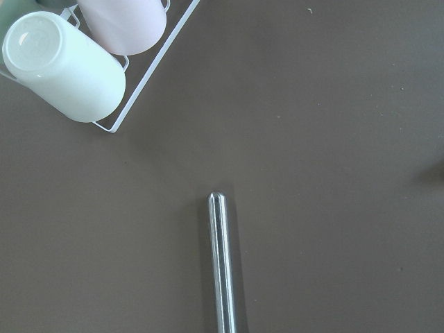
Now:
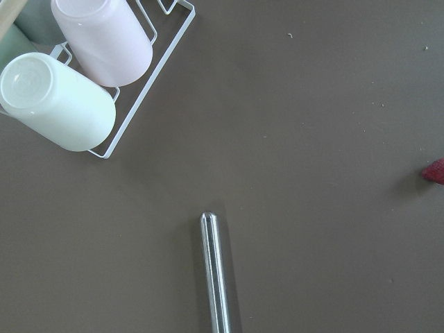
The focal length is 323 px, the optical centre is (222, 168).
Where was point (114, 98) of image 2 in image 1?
[123, 67]
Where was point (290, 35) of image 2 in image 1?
[309, 10]
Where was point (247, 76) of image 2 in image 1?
[263, 52]
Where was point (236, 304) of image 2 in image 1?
[241, 286]
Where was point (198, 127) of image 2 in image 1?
[209, 103]
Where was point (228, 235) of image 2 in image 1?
[236, 216]
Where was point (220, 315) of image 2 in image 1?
[225, 296]
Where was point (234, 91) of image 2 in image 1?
[249, 67]
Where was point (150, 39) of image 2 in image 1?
[164, 6]
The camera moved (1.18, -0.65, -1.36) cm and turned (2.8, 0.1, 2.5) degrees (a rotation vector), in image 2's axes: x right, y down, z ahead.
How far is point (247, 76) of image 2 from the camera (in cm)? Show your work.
Match in image 1: (263, 52)
Lens distortion: small
With the camera's turn undone = (263, 52) rotated by (-2.8, -0.1, -2.5) degrees = (257, 68)
Shift in x = 257 - 247 = 10 px
Pixels from centre = 257 - 222 = 35 px
Depth = (focal length * move right - pixels from centre * move ahead) / shift = (323 * 1.18 - 35 * (-1.36)) / 10 = (381.14 - (-47.6)) / 10 = 428.74 / 10 = 42.9 cm
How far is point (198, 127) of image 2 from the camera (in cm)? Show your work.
Match in image 1: (209, 103)
Lens distortion: small
With the camera's turn undone = (209, 103) rotated by (-2.8, -0.1, -2.5) degrees = (206, 120)
Shift in x = 206 - 198 = 8 px, too small to triangulate
Depth by eye: about 41.7 cm
